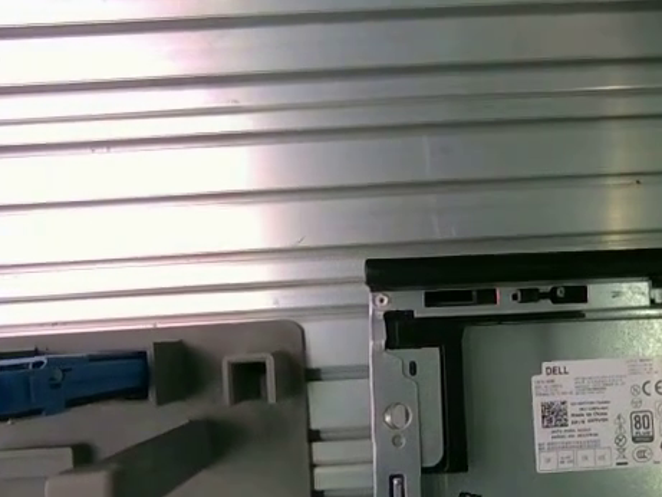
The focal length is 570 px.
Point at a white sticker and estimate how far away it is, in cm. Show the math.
Location: (635, 411)
Edges: (629, 358), (635, 466)
Span in the image = √((635 - 629)² + (466 - 358)²) = 108 px
Physical span ≈ 4.1 cm
Distance = focal length × physical span / span in the image = 570 × 4.1 / 108 = 21.6 cm
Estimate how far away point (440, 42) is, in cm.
38.0
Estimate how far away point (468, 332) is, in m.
0.216
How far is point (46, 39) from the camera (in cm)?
37.5
